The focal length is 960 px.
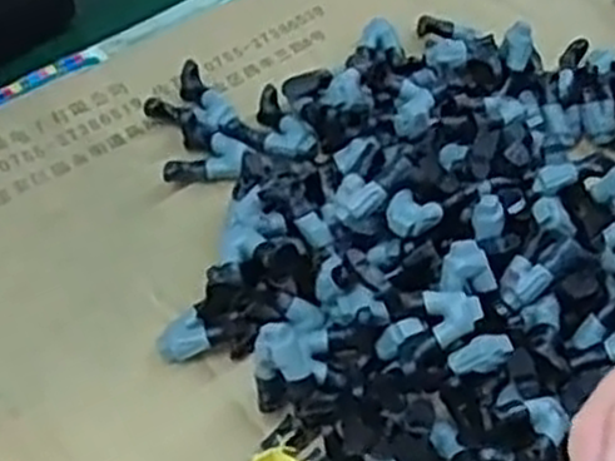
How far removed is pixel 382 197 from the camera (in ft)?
1.313

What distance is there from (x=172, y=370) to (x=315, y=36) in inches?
8.01

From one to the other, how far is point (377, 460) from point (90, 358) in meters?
0.129

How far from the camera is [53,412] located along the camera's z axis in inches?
15.74

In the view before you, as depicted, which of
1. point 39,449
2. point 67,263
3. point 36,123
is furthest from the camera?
point 36,123

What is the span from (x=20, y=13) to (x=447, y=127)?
223 mm

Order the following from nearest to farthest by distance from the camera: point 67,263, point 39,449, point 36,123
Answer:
1. point 39,449
2. point 67,263
3. point 36,123

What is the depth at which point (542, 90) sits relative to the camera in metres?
0.468

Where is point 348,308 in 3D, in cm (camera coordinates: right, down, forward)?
(1.7, 3.2, 39.5)

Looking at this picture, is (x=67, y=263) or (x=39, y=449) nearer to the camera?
(x=39, y=449)

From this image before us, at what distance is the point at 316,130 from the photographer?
0.468 m

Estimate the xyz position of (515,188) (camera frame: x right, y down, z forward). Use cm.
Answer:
(9.2, -1.9, 41.8)

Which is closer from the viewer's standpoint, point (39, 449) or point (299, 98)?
point (39, 449)

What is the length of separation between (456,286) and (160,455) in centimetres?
13.6

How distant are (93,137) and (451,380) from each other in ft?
0.718

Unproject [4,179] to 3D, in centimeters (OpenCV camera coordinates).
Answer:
(-13.8, -2.3, 46.6)

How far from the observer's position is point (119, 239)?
0.445 metres

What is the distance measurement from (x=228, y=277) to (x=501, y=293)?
0.112m

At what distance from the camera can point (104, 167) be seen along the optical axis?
1.541 feet

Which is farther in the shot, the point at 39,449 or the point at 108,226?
the point at 108,226

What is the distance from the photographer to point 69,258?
1.433 feet

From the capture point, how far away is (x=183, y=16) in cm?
53.8

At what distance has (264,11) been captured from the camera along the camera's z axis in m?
0.531
